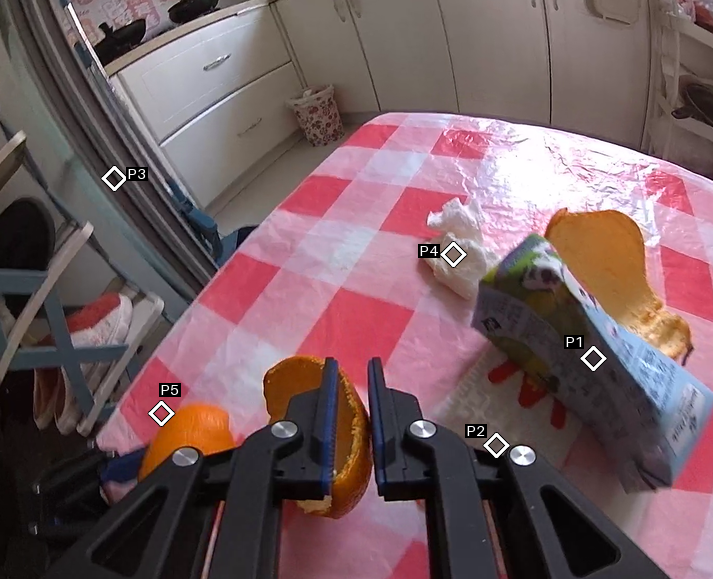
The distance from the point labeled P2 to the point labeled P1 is 6.1 centimetres.
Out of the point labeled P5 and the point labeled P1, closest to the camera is the point labeled P1.
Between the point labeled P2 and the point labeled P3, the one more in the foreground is the point labeled P2.
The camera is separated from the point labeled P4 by 18.9 centimetres.
